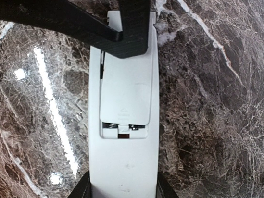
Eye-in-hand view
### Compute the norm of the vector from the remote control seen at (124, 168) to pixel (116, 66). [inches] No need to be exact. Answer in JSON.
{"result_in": 2}

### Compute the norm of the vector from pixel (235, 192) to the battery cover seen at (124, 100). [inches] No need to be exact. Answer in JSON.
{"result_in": 5}

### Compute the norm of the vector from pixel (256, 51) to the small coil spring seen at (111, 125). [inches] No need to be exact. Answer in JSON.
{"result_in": 5}

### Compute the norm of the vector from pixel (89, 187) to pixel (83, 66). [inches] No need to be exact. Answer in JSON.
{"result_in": 3}

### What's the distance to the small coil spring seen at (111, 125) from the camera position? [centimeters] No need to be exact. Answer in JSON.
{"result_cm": 8}

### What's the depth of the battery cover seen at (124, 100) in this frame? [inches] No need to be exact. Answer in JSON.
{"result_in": 3}

